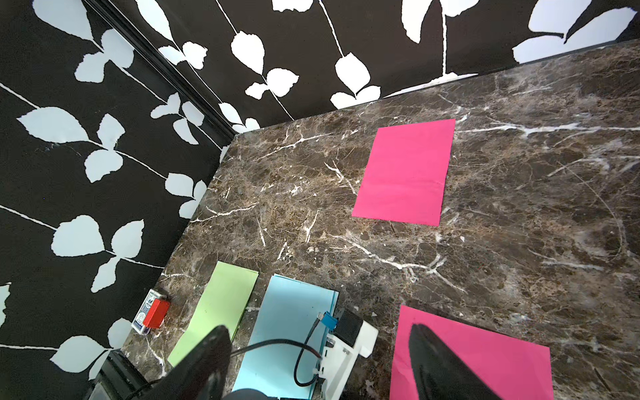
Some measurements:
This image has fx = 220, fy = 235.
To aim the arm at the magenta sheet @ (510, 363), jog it 21 cm to the right and 17 cm down.
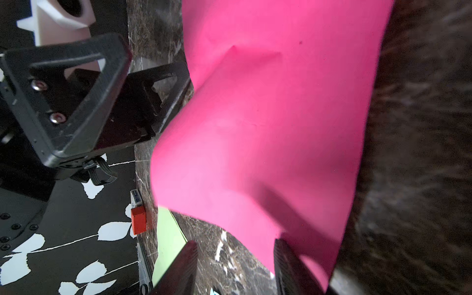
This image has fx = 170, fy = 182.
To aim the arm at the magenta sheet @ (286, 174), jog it 3 cm to the right and 4 cm up.
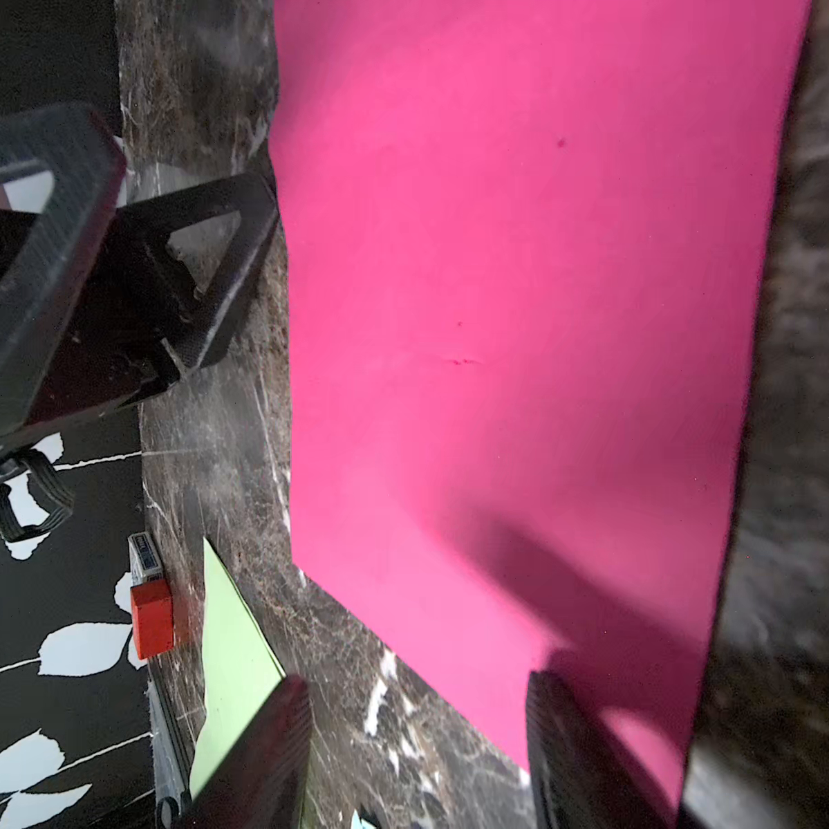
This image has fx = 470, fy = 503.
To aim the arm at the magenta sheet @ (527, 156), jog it 2 cm to the right and 9 cm up.
